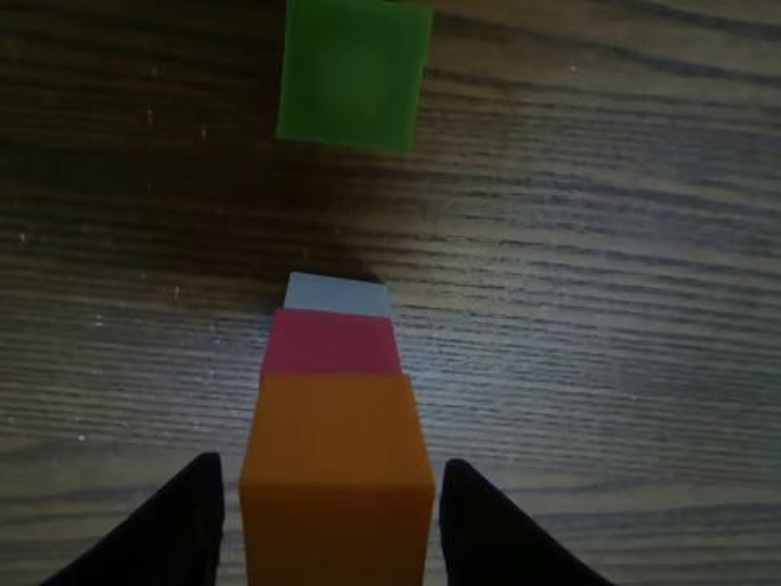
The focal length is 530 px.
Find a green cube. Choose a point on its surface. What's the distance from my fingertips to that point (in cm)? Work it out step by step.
Where the fingertips would meet: pixel (326, 489), depth ≈ 9.6 cm
Green cube: pixel (353, 74), depth ≈ 9.7 cm
Forward = object depth − fingertip depth = 9.7 − 9.6 = 0.1 cm
Right of the fingertips ≈ 0.5 cm
Down from the fingertips ≈ -7.6 cm
Distance = √(forward² + right² + down²) = √(0.1² + 0.5² + (-7.6)²) = 7.6 cm
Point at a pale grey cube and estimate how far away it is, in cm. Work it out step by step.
Location: (337, 297)
Edges: (286, 289), (387, 298)
Size in pixels = √((387 − 286)² + (298 − 289)²) = 101 px
Actual size ≈ 2.6 cm
Depth = focal length × actual size ÷ size in pixels = 530 × 2.6 ÷ 101 = 13.6 cm
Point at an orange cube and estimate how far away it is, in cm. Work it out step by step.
Location: (337, 521)
Edges: (239, 480), (433, 480)
Size in pixels = 433 − 239 = 194 px
Actual size ≈ 2.7 cm
Depth = focal length × actual size ÷ size in pixels = 530 × 2.7 ÷ 194 = 7.4 cm
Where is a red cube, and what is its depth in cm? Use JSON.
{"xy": [332, 342], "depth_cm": 10.3}
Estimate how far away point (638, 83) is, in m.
0.122
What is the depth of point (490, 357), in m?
0.150
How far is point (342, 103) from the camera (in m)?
0.099
